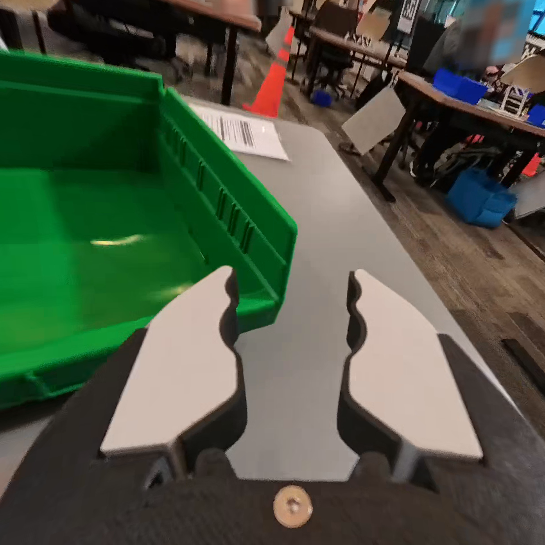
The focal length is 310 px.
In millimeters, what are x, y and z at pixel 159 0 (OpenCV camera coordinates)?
(-498, -1214, 1536)

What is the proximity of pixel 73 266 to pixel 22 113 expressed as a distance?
0.16m

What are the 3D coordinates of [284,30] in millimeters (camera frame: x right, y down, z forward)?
(227, -3691, 5076)

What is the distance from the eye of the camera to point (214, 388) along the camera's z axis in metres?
0.07

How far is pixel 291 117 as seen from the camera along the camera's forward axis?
11.054 ft

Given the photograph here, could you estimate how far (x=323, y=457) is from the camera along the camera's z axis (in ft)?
0.63

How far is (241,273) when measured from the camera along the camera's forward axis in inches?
9.77

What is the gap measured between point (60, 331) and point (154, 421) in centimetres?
19.1

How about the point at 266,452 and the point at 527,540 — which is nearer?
the point at 527,540

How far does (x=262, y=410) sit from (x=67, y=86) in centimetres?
33.2

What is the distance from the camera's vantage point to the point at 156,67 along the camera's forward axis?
3.19 meters

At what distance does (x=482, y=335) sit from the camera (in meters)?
1.42

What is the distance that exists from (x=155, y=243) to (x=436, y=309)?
300 mm

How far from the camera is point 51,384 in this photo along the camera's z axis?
0.16m

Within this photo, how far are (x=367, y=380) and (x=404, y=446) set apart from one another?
0.02 metres

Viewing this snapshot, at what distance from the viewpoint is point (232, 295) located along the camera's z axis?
0.410ft

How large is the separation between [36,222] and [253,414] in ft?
0.81

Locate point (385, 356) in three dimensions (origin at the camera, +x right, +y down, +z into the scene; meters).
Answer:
(0.031, 0.023, 0.082)

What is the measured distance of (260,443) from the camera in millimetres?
191
